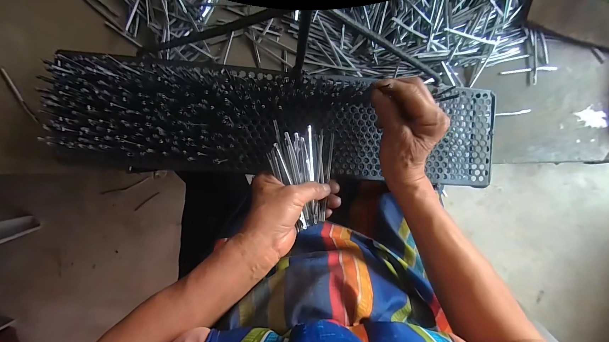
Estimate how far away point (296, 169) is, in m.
0.30
